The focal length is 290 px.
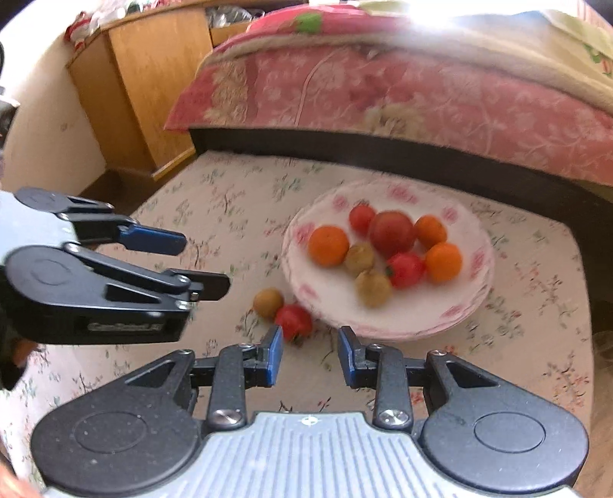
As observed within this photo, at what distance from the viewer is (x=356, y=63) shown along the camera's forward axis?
281mm

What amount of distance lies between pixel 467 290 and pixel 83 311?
0.782ft

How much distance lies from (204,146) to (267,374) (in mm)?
489

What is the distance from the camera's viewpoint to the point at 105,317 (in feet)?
0.283

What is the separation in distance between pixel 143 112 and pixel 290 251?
73.7cm

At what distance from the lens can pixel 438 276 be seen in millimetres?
213

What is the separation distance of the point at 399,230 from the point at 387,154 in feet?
0.500

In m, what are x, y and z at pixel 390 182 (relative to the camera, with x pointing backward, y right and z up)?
(-0.286, 0.087, 0.088)

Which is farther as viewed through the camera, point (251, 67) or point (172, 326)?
point (251, 67)

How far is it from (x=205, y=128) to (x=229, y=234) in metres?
0.256

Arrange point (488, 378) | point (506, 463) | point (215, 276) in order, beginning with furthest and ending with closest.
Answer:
point (215, 276), point (488, 378), point (506, 463)

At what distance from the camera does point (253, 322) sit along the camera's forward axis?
0.237 meters

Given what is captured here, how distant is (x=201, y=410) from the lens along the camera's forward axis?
0.559 ft

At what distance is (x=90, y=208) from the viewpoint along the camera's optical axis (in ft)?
0.487

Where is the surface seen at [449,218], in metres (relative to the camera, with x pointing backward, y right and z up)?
(-0.254, 0.137, 0.047)

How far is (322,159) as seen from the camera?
382 millimetres

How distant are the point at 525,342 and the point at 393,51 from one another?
0.332 metres

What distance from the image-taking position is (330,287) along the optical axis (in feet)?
0.777

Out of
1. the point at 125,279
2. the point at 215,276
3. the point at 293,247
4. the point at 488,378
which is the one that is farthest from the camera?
the point at 293,247

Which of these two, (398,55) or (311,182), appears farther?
(311,182)

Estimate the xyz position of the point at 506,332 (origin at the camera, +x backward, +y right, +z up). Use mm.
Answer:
(-190, 163, -54)

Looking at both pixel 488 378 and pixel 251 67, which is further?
pixel 251 67

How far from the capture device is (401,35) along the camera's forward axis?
0.231 metres
